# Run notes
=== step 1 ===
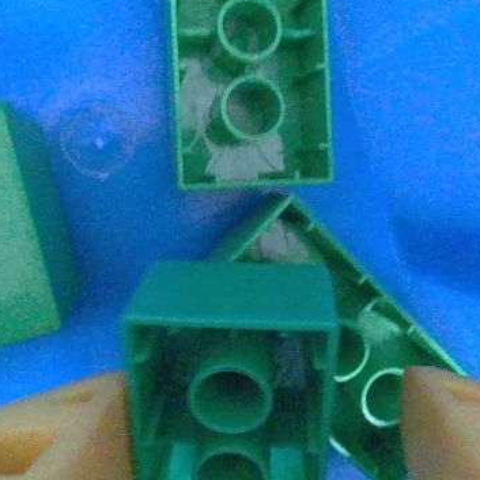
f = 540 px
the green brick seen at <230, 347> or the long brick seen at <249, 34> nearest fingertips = green brick
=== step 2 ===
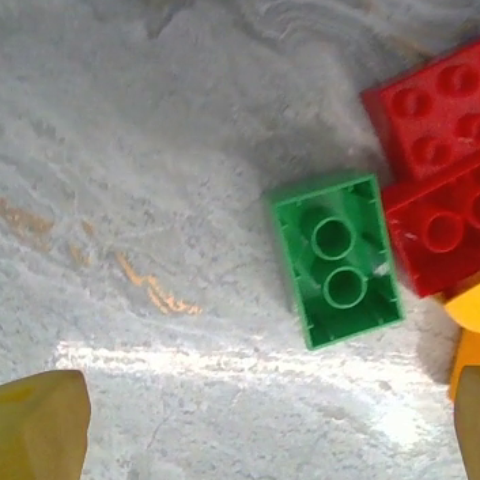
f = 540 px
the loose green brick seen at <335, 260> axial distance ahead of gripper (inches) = 2.8
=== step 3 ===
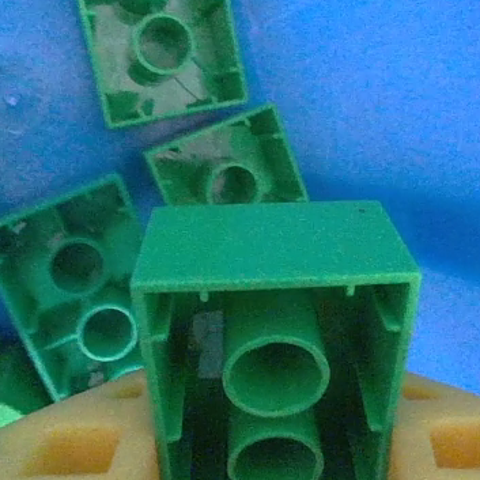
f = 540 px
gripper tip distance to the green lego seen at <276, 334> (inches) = 1.2
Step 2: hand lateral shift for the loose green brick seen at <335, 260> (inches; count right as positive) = 0.8
